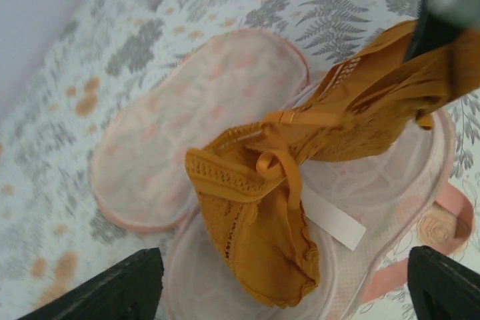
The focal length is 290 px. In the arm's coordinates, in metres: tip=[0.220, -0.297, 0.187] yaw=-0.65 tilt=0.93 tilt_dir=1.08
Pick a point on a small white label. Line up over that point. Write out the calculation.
Small white label: pixel (347, 230)
Where the gripper would land: (327, 291)
Offset right in the image ≈ 0.022 m
Offset up in the image ≈ 0.048 m
Image right, in the arm's axes = (cos(yaw), sin(yaw)) = (cos(-0.65), sin(-0.65)) = (0.796, -0.605)
Image up, in the arm's axes = (-sin(yaw), cos(yaw)) = (0.605, 0.796)
Move = offset right · image right + offset up · image up = 0.022 · (0.796, -0.605) + 0.048 · (0.605, 0.796) = (0.047, 0.025) m
Target = tip + move = (0.220, -0.297) + (0.047, 0.025) = (0.267, -0.272) m
Distance to move = √(0.047² + 0.025²) = 0.053 m
Lined up before the move (within 0.02 m)? 0.053 ≥ 0.02, so no
